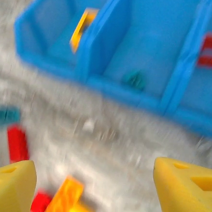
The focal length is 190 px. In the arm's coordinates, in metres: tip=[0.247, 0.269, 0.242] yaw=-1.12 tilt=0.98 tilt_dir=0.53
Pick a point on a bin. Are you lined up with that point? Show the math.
Bin: at (130, 52)
Where the gripper would land if it went straight down: (113, 193)
Offset right in the image ≈ 0.058 m
Offset up in the image ≈ 0.278 m
Image right, in the arm's axes = (cos(yaw), sin(yaw)) = (cos(-1.12), sin(-1.12)) = (0.436, -0.900)
Image up, in the arm's axes = (-sin(yaw), cos(yaw)) = (0.900, 0.436)
Move = offset right · image right + offset up · image up = 0.058 · (0.436, -0.900) + 0.278 · (0.900, 0.436) = (0.275, 0.069) m
New position = tip + move = (0.247, 0.269) + (0.275, 0.069) = (0.522, 0.338) m
Length of the move = √(0.275² + 0.069²) = 0.284 m
Lined up (within 0.02 m)? 0.284 ≥ 0.02, so no
